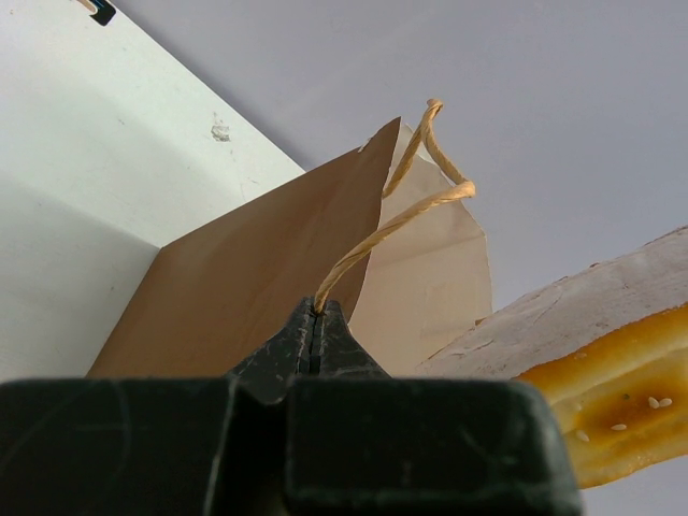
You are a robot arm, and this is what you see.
**please estimate depth for the spot at (299,216)**
The image puts the spot at (299,216) at a depth of 241 mm.

**Measure how far the spot at (74,369) and the spot at (471,261) are from each other.**
The vector from the spot at (74,369) to the spot at (471,261) has a length of 303 mm.

**Tell me the distance from the viewpoint to the spot at (291,175).**
The spot at (291,175) has a depth from the camera of 593 mm.

**please estimate depth for the spot at (241,124)**
The image puts the spot at (241,124) at a depth of 544 mm.

**Which object has the greater depth, the spot at (74,369) or the spot at (524,275)?**
Comparing how far the spot at (74,369) and the spot at (524,275) are from the camera, the farther is the spot at (524,275).

**How far from the camera would you say the spot at (471,261) is?**
In camera coordinates, the spot at (471,261) has a depth of 283 mm.

